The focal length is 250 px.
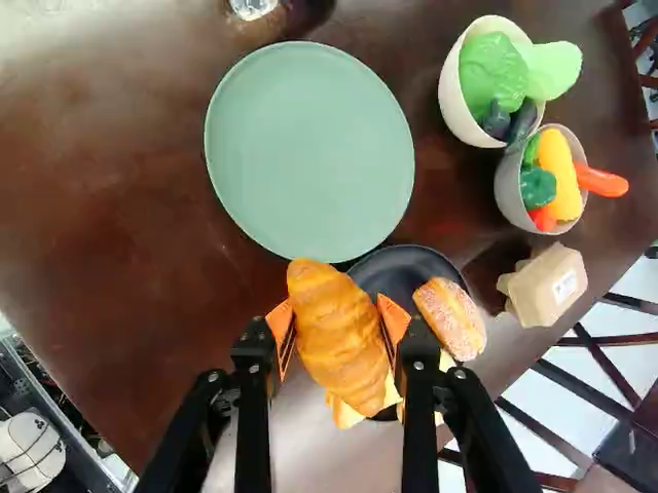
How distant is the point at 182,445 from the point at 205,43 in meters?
0.355

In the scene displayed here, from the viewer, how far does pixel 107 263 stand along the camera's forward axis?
0.807 ft

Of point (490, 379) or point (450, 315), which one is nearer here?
point (450, 315)

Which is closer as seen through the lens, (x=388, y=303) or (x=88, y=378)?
(x=388, y=303)

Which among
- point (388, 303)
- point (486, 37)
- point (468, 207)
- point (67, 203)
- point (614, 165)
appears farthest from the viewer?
point (614, 165)

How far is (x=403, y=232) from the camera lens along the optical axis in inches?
14.14

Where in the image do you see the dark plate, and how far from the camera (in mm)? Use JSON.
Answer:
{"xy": [395, 269], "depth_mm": 349}

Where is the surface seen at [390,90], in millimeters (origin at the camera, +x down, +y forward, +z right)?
(-216, 314, 65)

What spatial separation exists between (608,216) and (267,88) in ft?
2.361

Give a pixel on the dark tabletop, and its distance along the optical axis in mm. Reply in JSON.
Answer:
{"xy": [114, 205], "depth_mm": 245}

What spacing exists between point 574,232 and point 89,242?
2.503 feet

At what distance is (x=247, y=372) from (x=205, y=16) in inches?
14.09

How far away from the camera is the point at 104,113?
0.235m

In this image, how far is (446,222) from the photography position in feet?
1.257

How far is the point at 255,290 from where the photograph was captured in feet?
0.974

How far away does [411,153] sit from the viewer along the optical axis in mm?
331

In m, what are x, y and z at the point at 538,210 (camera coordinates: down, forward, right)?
(-0.070, 0.355, 0.290)

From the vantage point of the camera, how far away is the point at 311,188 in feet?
0.975

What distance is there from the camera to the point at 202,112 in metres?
0.264
